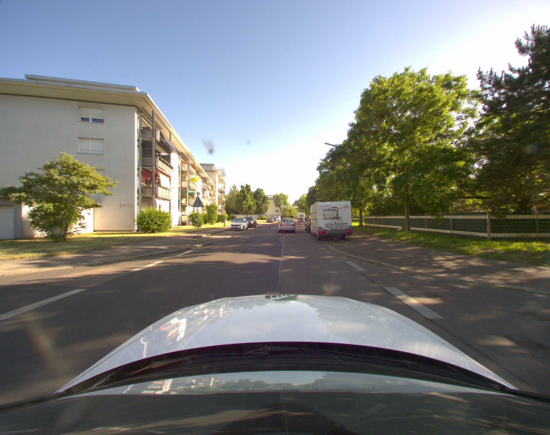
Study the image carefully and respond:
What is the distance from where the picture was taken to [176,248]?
407 inches

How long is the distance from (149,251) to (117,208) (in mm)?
13147

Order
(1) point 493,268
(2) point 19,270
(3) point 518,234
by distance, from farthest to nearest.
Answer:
(3) point 518,234 > (2) point 19,270 > (1) point 493,268

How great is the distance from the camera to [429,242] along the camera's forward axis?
33.0 ft

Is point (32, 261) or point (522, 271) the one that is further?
point (32, 261)

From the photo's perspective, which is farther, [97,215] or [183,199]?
[183,199]

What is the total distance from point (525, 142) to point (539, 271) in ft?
14.4

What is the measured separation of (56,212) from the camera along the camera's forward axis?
10502 mm

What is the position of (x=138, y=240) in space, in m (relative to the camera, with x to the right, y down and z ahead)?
(-8.34, 1.39, 12.23)

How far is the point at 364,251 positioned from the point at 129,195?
2061cm

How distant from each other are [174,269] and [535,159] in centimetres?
1209

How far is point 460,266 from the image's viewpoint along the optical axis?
625 centimetres

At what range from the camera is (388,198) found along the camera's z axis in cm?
2297

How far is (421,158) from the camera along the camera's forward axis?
1173 centimetres

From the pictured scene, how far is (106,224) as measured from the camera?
61.6ft

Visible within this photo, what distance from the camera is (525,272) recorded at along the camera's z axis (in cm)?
542

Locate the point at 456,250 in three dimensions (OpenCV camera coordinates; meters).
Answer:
(7.03, 1.35, 8.15)

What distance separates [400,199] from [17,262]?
17.8m

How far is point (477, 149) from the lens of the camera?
9.02m

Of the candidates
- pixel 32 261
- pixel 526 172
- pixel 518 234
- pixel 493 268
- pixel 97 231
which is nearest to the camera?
pixel 493 268

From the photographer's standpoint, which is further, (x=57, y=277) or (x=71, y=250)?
(x=71, y=250)

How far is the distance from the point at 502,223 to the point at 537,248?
468cm

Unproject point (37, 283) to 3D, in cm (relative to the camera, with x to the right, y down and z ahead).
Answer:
(-590, 162, 502)
